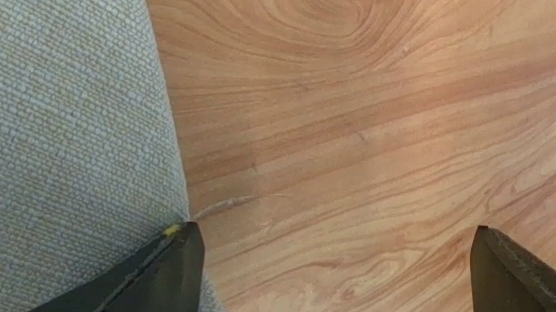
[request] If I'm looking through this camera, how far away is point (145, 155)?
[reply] ~14.0 centimetres
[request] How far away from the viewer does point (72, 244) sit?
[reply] ~13.2 centimetres
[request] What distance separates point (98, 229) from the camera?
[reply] ~13.6 centimetres
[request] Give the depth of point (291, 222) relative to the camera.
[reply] ~18.3 centimetres
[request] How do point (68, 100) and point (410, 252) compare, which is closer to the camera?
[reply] point (68, 100)
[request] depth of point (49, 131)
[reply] ~12.5 centimetres
